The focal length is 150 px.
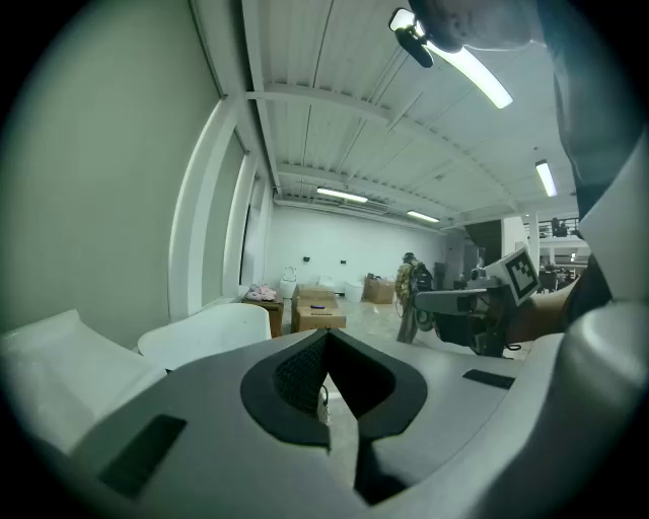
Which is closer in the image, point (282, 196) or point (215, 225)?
point (215, 225)

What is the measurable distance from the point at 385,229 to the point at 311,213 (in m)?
2.599

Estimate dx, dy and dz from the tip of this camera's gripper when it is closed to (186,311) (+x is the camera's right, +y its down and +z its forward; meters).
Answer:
(-1.105, 0.403, 0.811)

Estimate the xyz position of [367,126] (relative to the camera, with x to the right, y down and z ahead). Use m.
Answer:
(0.585, -1.764, 1.705)

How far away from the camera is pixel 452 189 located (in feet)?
8.891

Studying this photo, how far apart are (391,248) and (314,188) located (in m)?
3.298

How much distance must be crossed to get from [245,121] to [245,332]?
2438mm

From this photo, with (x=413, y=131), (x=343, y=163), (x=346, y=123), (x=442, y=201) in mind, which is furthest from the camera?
(x=442, y=201)

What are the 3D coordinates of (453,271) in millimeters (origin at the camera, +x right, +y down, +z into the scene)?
(5522, 733, 5425)

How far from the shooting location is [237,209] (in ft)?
6.425

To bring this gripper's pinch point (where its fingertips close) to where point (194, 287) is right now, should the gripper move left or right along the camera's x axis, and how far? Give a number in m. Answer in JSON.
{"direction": "left", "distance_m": 1.078}

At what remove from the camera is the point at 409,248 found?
5277 mm

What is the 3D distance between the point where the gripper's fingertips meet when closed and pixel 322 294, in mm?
2144

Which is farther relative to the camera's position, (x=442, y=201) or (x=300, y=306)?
(x=442, y=201)

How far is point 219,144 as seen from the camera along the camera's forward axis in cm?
102.5

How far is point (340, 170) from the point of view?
298.1 cm

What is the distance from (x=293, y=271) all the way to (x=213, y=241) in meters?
2.741

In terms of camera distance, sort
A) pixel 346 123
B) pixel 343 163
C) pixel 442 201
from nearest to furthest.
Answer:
pixel 346 123 → pixel 343 163 → pixel 442 201

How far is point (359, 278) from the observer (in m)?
4.872

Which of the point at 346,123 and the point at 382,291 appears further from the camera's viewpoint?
the point at 382,291

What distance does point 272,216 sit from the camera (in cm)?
431.9

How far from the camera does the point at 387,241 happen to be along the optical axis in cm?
509.7

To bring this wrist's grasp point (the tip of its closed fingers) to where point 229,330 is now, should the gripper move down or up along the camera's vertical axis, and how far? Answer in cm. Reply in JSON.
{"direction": "down", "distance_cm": 75.2}

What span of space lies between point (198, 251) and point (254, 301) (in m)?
0.864

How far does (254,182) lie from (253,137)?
1.243 metres

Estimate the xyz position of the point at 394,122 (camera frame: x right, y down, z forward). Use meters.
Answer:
(0.810, -1.533, 1.354)

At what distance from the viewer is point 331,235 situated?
471.3cm
